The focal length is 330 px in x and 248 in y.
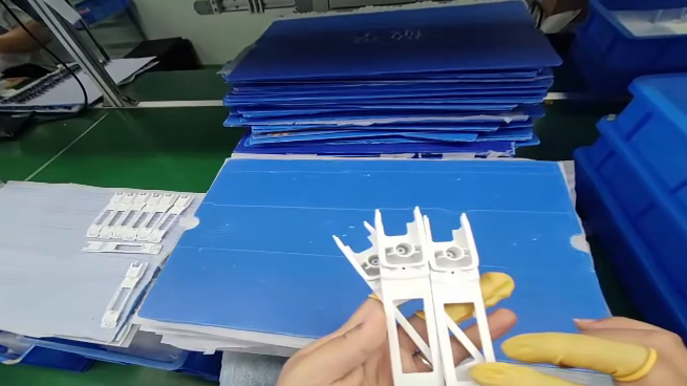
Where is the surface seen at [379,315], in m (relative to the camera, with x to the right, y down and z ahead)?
(0.018, 0.080, 0.151)

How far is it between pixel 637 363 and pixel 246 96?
65.4cm

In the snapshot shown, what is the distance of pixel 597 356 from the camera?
12.1cm

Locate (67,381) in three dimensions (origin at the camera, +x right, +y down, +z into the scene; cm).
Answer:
(-114.7, 100.7, 102.3)

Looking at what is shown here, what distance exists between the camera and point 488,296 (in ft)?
0.546

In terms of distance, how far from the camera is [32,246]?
1.749 feet

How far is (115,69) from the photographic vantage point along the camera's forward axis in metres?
1.306

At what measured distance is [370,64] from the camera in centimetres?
62.1

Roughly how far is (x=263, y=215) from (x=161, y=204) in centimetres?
27.5

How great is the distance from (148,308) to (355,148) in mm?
478

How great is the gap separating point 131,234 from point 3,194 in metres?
0.389

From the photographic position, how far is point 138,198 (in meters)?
0.618

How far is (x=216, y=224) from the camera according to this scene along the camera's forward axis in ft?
1.443

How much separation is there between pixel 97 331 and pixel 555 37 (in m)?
1.536

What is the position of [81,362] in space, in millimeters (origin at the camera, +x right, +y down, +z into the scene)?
(-999, 829, 970)

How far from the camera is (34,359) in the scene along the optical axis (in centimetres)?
80.2

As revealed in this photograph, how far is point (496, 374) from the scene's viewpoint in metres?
0.128
